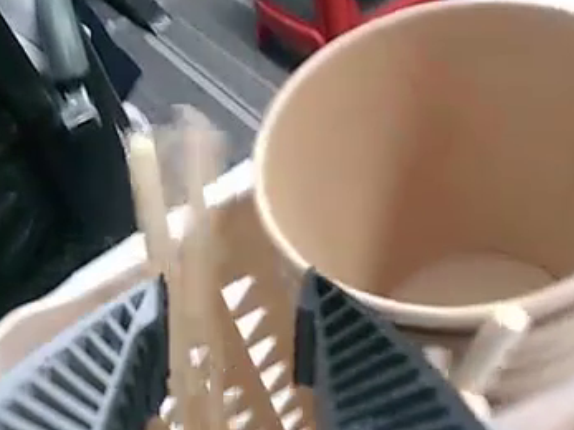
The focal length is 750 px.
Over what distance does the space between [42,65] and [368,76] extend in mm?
625

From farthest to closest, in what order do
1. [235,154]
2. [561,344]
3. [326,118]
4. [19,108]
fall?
[235,154], [19,108], [326,118], [561,344]

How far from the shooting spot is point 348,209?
193mm

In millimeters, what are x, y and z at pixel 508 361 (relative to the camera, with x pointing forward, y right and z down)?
(133, 37, 24)

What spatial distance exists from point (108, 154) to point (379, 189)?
1.828 feet

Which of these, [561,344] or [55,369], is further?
[561,344]

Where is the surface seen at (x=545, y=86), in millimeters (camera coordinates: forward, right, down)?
(166, 55, -28)

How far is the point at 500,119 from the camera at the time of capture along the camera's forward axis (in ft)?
0.59

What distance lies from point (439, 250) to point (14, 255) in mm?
619

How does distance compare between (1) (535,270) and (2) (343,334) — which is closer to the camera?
(2) (343,334)

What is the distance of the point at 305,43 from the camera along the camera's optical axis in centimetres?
151.9

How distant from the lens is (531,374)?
0.14m

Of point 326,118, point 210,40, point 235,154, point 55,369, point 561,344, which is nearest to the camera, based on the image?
point 55,369

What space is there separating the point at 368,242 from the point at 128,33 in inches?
67.12

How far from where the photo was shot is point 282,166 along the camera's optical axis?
0.538ft

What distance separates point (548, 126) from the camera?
6.76 inches

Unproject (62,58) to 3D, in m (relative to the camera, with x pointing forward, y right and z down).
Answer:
(0.712, -0.222, -0.154)

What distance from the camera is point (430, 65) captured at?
0.17 meters

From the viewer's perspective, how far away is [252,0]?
1.77m

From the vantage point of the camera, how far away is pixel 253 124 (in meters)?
1.49

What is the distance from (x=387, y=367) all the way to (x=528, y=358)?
0.129 ft
